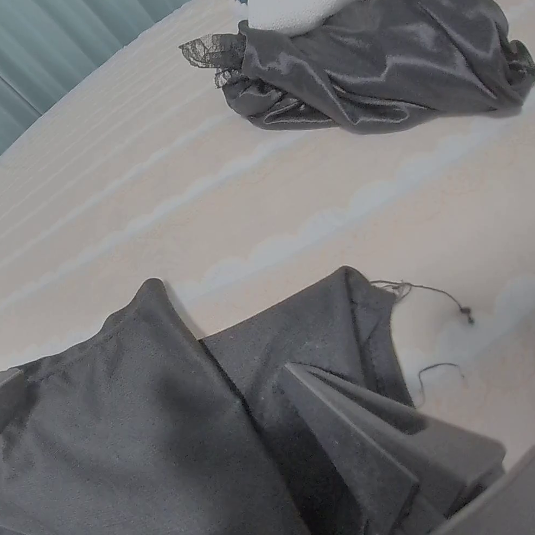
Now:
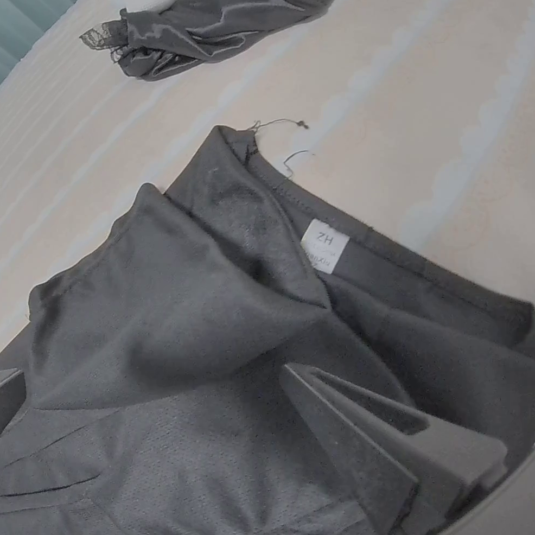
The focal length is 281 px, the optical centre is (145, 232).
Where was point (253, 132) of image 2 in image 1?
[394, 297]
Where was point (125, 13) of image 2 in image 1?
[245, 27]
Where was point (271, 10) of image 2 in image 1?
[455, 84]
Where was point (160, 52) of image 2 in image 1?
[282, 93]
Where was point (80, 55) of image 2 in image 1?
[180, 63]
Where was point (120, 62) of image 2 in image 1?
[225, 88]
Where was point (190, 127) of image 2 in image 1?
[298, 230]
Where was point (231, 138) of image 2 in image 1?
[359, 296]
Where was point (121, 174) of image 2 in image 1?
[185, 256]
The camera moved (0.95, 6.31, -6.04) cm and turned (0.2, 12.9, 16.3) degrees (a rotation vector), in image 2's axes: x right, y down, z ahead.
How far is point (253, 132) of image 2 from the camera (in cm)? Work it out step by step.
In image 1: (394, 297)
Lens distortion: too large to triangulate
Estimated depth ≈ 16.8 cm
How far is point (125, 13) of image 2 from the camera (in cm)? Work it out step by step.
In image 1: (245, 27)
Lens distortion: too large to triangulate
Estimated depth ≈ 25.5 cm
